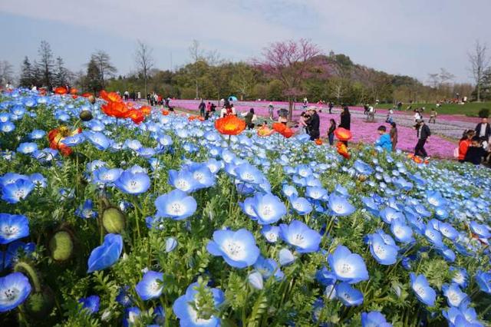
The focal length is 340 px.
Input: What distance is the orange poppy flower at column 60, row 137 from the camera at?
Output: 630 millimeters.
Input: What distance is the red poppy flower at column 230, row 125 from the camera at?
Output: 713 millimeters.
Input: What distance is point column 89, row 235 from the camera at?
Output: 491 millimeters.
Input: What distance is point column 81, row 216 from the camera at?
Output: 501 millimeters.
